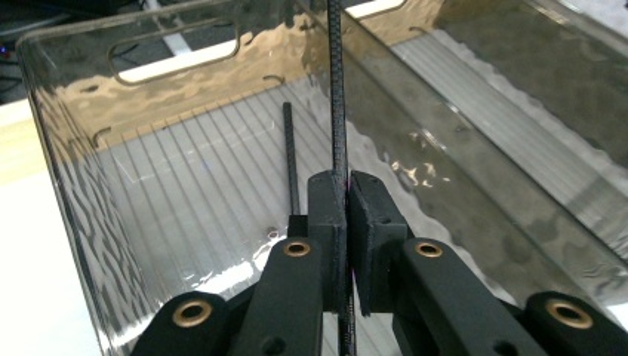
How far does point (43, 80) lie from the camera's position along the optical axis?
169 mm

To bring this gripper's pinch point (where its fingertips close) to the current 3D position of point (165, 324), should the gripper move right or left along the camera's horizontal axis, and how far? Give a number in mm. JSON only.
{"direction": "left", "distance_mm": 34}

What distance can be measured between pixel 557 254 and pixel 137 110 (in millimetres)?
267

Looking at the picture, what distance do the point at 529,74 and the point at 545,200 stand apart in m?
0.192

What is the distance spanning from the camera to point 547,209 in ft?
0.484

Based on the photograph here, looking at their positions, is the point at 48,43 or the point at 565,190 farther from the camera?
the point at 565,190

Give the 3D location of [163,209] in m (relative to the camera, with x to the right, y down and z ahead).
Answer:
(-0.094, 0.020, 0.200)

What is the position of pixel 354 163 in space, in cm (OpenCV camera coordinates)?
(2.9, -1.0, 22.9)

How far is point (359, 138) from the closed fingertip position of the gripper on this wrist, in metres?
0.107

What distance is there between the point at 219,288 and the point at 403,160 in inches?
4.94

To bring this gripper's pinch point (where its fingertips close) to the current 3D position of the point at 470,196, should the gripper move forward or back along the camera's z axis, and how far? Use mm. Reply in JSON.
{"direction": "forward", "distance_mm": 38}

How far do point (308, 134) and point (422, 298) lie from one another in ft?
0.633

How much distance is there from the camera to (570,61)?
0.838ft

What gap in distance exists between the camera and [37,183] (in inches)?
7.88

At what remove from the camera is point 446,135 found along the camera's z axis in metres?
0.178

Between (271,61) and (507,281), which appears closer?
(507,281)

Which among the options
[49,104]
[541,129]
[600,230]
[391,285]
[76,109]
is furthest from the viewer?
[541,129]

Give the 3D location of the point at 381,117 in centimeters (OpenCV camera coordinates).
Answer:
(3.9, -3.4, 18.5)

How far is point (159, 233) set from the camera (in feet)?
0.628

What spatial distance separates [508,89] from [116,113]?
331 mm

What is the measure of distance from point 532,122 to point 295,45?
21.8cm

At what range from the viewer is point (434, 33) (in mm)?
340

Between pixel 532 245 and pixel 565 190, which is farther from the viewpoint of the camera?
pixel 565 190

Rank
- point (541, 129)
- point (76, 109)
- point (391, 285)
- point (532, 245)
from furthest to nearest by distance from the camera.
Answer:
point (541, 129) > point (76, 109) > point (532, 245) > point (391, 285)

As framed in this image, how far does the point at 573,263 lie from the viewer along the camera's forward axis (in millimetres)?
149

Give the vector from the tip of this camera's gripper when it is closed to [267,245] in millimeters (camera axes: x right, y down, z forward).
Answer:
(-38, 33, 82)

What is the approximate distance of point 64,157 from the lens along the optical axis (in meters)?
0.142
